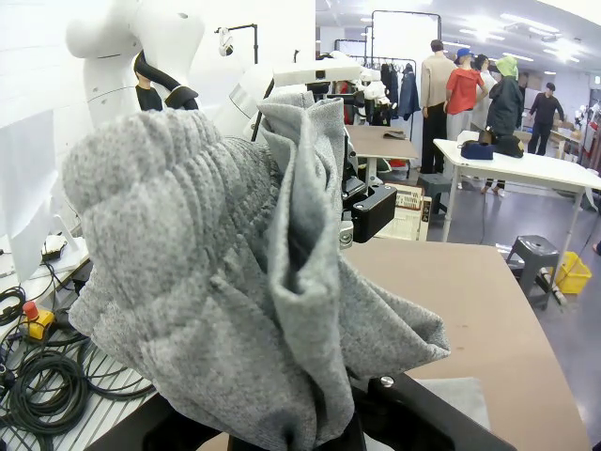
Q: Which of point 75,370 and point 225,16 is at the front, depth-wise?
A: Point 75,370
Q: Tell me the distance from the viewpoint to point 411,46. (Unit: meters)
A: 3.74 meters
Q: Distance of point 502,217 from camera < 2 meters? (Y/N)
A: N
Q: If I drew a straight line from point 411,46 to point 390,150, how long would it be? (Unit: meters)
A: 2.58 meters
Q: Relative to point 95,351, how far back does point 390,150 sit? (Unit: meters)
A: 1.50 meters
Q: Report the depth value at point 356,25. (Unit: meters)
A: 5.29 meters
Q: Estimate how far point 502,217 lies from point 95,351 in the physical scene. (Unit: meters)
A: 3.52 meters
